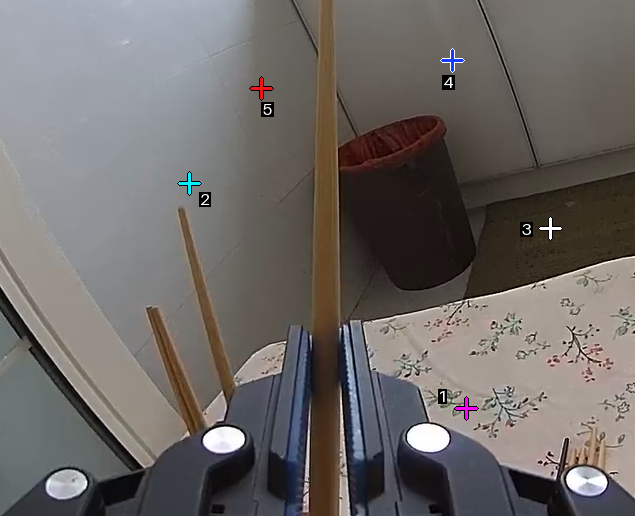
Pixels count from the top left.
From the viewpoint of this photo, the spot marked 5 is 94.4cm away.
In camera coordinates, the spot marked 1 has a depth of 37.7cm.
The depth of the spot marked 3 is 98.3cm.
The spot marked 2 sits 76.8cm from the camera.
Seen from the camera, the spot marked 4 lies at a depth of 99.9cm.
